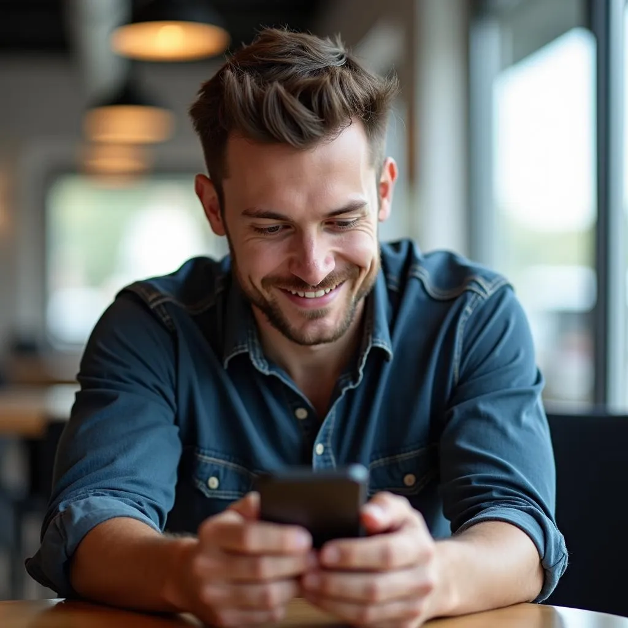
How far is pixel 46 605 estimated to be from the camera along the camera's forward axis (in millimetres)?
1233

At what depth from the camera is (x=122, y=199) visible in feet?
34.7

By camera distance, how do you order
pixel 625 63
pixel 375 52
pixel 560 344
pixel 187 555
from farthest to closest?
pixel 375 52
pixel 560 344
pixel 625 63
pixel 187 555

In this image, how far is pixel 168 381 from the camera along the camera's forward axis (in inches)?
63.7

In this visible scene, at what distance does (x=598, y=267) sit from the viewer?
378cm

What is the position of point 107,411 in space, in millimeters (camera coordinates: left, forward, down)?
(302, 1480, 142)

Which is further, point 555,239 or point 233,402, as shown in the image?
point 555,239

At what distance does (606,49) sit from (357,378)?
8.46 feet

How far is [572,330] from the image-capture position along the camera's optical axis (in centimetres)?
417

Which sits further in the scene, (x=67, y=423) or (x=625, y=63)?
(x=625, y=63)

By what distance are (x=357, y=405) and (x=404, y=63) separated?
15.1 ft

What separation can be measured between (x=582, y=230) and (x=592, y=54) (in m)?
0.67

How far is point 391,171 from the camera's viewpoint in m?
1.71

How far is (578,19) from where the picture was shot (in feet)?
13.2

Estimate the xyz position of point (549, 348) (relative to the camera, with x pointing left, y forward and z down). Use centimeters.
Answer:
(-104, 444, 15)

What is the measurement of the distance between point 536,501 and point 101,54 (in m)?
7.65

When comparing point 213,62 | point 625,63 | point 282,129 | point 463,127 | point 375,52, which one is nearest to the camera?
point 282,129

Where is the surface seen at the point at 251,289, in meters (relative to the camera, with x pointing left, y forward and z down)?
(0.10, 1.58, -0.04)

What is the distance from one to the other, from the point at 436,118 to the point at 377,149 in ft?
13.0

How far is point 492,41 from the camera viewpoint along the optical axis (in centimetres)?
529

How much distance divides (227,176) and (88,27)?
20.5ft

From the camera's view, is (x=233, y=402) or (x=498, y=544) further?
(x=233, y=402)

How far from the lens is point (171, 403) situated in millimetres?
1612
